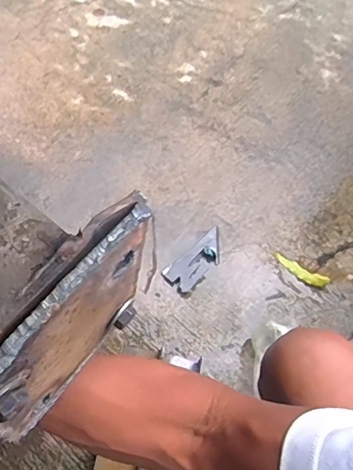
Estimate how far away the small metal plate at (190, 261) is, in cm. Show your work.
Endpoints: (163, 278), (218, 230)
Actual size ~ 16.3 cm
Size in the image = sqrt((218 - 163)**2 + (278 - 230)**2) = 73 px
Focal length ~ 470 px
Distance from the camera = focal length * actual size / size in the image = 470 * 16.3 / 73 = 104.9 cm
